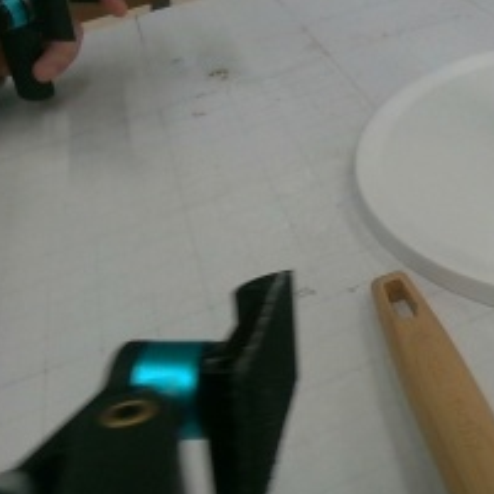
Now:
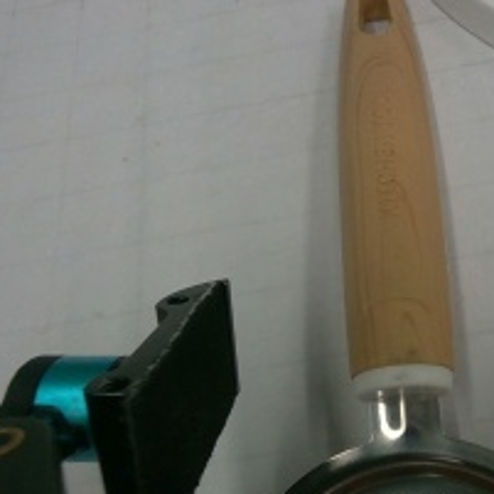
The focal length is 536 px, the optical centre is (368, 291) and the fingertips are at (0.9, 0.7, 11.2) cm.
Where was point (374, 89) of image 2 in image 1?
[427, 357]
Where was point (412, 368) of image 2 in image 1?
out of view
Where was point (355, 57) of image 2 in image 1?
[401, 335]
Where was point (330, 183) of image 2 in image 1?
[404, 430]
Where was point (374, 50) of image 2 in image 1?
[414, 328]
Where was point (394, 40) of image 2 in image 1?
[424, 318]
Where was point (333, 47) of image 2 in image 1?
[372, 326]
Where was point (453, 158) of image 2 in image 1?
[488, 390]
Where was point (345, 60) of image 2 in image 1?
[391, 336]
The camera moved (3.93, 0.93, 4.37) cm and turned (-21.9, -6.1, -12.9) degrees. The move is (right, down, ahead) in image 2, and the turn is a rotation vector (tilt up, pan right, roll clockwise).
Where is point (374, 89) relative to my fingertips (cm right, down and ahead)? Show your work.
Match in image 1: (427, 357)
Lens distortion: small
With the camera's turn undone = (427, 357) rotated by (21.9, 6.1, 12.9) degrees = (495, 169)
Disparity in x = 495 - 374 = 121 px
Pixels from centre = 495 - 368 = 127 px
Depth = (focal length * move right - pixels from centre * move ahead) / disparity = (536 * 3.93 - 127 * 4.37) / 121 = (2106.48 - 554.99) / 121 = 1551.49 / 121 = 12.8 cm
Right of the camera = (x - centre x) * depth / focal length = (374 - 368) * 12.8 / 536 = 0.1 cm
Down from the camera = (y - centre y) * depth / focal length = (89 - 291) * 12.8 / 536 = -4.8 cm
Offset = (right, down, depth) - fingertips = (0.1, -4.8, 12.8) - (0.9, 0.7, 11.2) = (-0.8, -5.5, 1.6) cm
Between the fingers? no
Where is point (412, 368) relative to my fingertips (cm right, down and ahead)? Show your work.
Match in image 1: out of view, so can't triangulate
Depth ≈ 10.2 cm
Right of the camera = (x - centre x) * depth / focal length = (412 - 368) * 10.2 / 536 = 0.8 cm
Down from the camera = (y - centre y) * depth / focal length = (368 - 291) * 10.2 / 536 = 1.5 cm
Offset = (right, down, depth) - fingertips = (0.8, 1.5, 10.2) - (0.9, 0.7, 11.2) = (-0.1, 0.8, -1.0) cm
Between the fingers? yes
